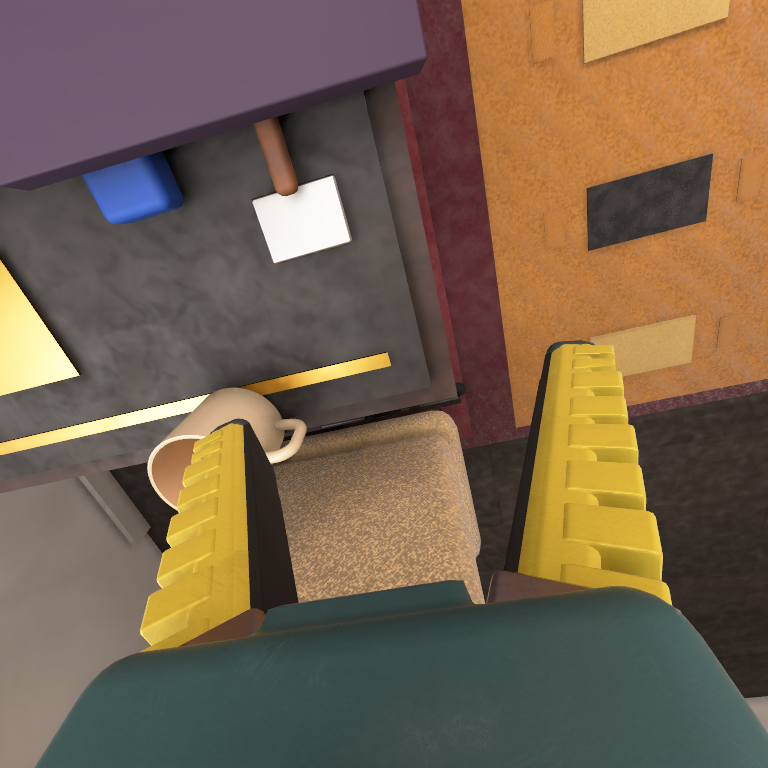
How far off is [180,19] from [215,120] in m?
0.053

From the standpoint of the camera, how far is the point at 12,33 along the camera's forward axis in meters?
0.224

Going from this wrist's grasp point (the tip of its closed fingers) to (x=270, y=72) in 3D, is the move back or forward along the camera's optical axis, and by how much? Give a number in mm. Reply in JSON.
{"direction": "forward", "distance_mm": 102}

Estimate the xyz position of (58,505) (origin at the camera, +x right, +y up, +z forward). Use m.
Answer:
(-1.119, -0.418, 1.290)

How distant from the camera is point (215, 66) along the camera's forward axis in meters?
0.238

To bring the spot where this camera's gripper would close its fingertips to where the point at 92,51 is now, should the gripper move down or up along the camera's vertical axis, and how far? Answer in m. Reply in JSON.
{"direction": "up", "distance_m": 0.216}

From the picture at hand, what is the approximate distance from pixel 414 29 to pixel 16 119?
26.0 centimetres

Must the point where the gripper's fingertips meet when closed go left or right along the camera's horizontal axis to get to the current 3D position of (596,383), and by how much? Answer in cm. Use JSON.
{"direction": "right", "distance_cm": 4.9}

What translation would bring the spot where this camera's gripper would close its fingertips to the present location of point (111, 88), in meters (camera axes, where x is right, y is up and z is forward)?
(-0.177, 0.199, 0.097)

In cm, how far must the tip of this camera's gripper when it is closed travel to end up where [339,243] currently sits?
23.2

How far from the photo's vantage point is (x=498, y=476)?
1420 millimetres

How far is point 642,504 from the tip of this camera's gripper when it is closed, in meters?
0.086

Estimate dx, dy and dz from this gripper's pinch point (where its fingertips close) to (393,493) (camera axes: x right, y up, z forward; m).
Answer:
(0.010, -0.158, 0.441)

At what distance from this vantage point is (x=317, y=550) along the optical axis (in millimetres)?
520

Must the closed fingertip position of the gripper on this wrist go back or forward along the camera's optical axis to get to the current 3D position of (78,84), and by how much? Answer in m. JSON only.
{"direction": "forward", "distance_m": 0.095}

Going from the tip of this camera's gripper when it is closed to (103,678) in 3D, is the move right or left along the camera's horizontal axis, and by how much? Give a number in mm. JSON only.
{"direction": "left", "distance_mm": 42}

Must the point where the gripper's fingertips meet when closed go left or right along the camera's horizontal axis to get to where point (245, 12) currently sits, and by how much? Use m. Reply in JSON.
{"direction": "left", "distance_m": 0.090}

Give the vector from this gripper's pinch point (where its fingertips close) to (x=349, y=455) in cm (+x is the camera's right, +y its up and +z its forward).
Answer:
(-6.9, -12.2, 56.1)

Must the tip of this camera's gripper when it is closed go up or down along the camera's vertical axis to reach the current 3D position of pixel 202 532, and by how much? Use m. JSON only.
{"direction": "down", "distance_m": 0.023}
